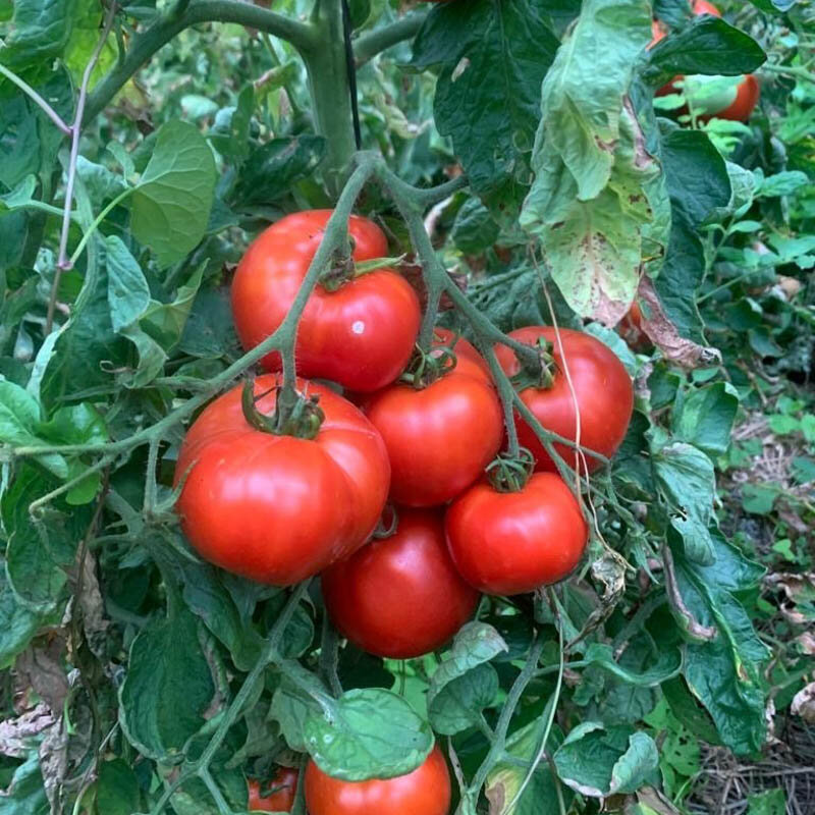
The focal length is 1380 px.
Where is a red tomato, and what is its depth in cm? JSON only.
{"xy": [279, 487], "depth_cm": 56.7}
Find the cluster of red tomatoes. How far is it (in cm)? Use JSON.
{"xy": [392, 463], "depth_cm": 63.1}
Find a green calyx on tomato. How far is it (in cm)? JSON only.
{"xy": [284, 413], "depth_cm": 59.0}
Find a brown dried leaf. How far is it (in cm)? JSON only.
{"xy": [670, 332], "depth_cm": 65.6}
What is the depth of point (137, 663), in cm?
65.1
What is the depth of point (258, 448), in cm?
57.5
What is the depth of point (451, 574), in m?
0.667
